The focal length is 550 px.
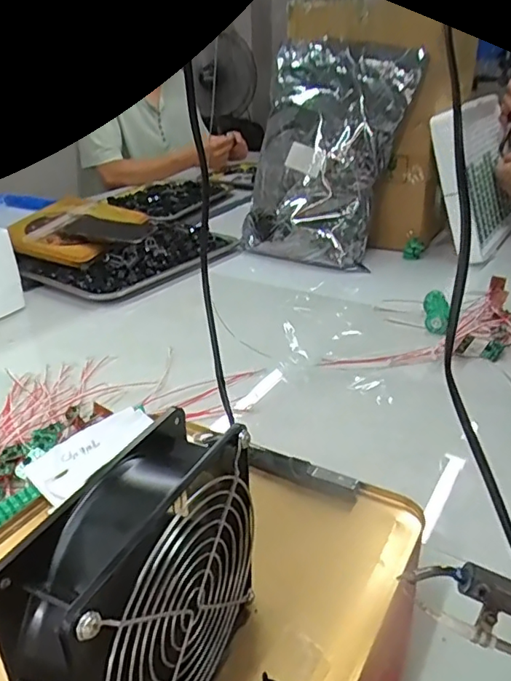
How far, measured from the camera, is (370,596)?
0.307 meters

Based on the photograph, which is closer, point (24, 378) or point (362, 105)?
point (24, 378)

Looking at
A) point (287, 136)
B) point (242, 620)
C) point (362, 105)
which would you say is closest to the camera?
point (242, 620)

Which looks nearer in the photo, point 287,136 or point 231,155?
point 287,136

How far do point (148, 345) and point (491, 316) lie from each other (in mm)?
449

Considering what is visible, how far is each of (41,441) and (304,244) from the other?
1.901 feet

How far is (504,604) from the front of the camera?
217 mm

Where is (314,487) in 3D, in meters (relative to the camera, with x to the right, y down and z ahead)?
(0.040, 0.101, 0.378)

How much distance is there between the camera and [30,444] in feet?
1.666

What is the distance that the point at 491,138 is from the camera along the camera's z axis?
102.8cm

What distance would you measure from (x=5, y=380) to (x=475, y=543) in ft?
1.694

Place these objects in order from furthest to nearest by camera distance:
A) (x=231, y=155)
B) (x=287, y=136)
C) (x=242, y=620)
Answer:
(x=231, y=155), (x=287, y=136), (x=242, y=620)

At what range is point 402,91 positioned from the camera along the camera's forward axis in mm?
875

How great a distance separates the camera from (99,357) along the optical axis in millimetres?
684

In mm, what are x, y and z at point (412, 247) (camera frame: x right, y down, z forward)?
(270, -160, 951)

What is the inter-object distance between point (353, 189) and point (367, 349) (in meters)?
0.264

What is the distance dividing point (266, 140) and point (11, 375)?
0.622 metres

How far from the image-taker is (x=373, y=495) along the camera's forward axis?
0.373 meters

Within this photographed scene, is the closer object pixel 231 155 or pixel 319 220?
pixel 319 220

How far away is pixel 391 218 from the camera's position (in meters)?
0.994

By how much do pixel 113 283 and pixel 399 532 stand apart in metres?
0.647

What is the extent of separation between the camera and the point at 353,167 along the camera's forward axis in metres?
0.898

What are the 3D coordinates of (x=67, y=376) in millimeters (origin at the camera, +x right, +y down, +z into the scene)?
(-219, 42, 644)
